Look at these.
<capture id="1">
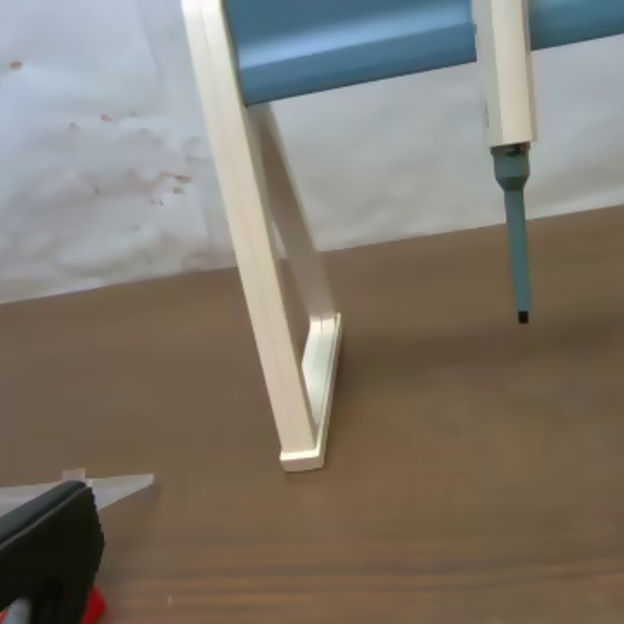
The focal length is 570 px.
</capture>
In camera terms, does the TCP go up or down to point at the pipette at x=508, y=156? The answer is up.
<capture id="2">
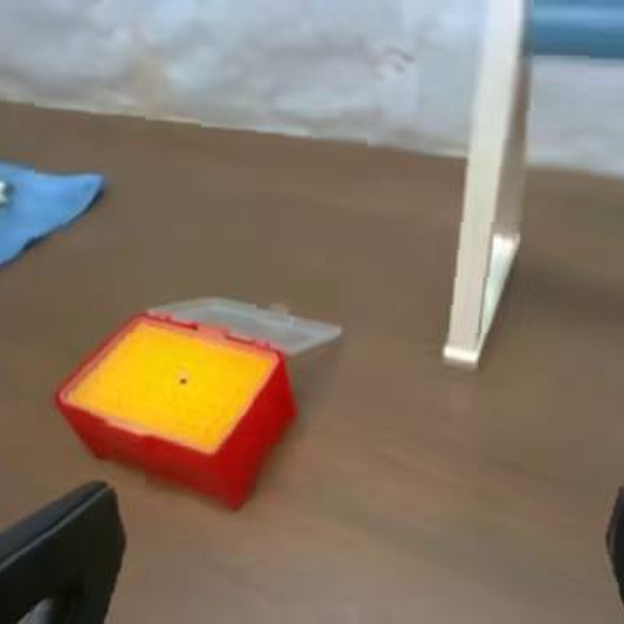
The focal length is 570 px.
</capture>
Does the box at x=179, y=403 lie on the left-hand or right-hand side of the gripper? Easy: left.
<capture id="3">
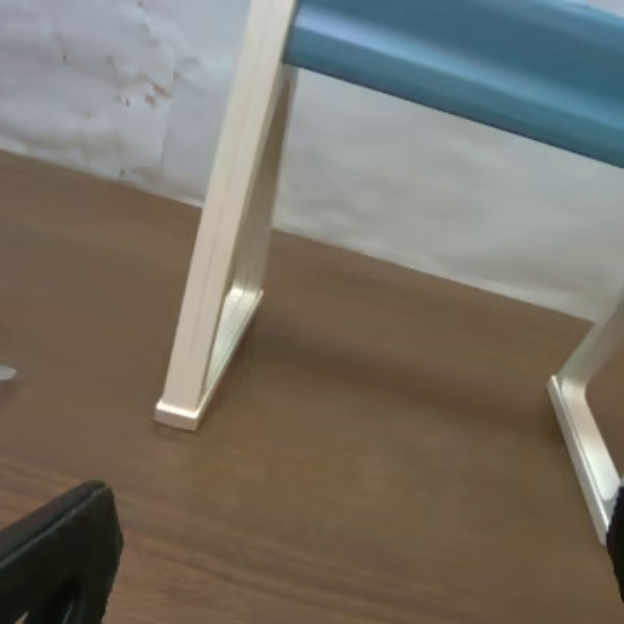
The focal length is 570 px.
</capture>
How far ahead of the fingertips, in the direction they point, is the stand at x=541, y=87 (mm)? Roughly 244 mm.
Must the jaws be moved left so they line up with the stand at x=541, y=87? No.
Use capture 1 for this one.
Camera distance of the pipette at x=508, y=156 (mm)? It's about 274 mm away.
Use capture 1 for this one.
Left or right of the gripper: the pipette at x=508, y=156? I'd say right.
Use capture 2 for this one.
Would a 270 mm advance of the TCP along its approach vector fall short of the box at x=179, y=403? No.
